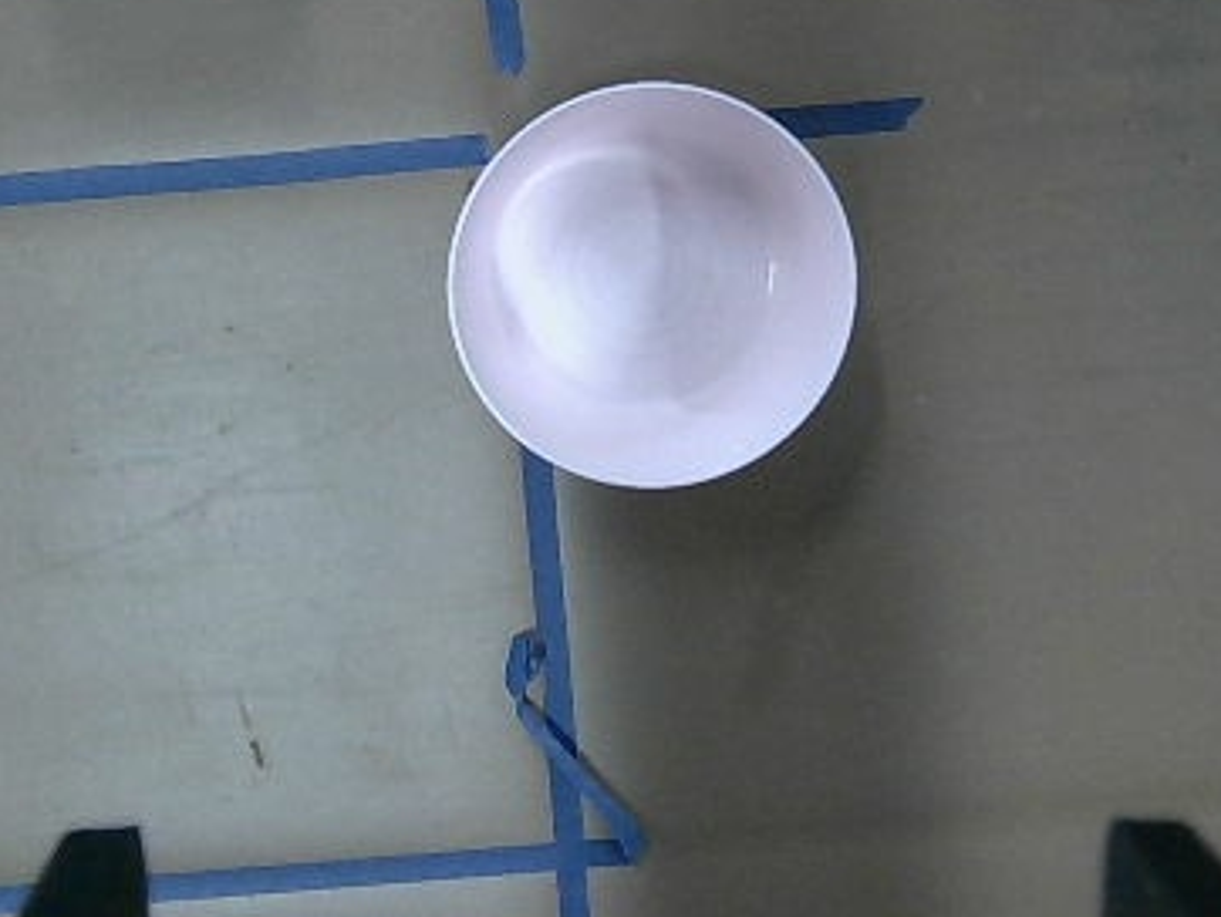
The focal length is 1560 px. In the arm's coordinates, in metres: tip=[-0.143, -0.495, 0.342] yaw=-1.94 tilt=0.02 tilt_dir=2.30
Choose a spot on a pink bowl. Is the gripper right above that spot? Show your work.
Pink bowl: at (649, 288)
Where the gripper would land: (561, 325)
Gap right in the image: about 0.029 m
Gap up in the image: about 0.012 m
Image right, in the arm's axes = (cos(yaw), sin(yaw)) = (cos(-1.94), sin(-1.94)) = (-0.361, -0.933)
Image up, in the arm's axes = (-sin(yaw), cos(yaw)) = (0.933, -0.361)
Move = gap right * image right + gap up * image up = 0.029 * (-0.361, -0.933) + 0.012 * (0.933, -0.361) = (0.001, -0.031) m
Target = tip + move = (-0.143, -0.495) + (0.001, -0.031) = (-0.142, -0.526) m
Length of the move = sqrt(0.001^2 + (-0.031)^2) = 0.031 m
Lined up (within 0.02 m)? 0.031 >= 0.02, so no
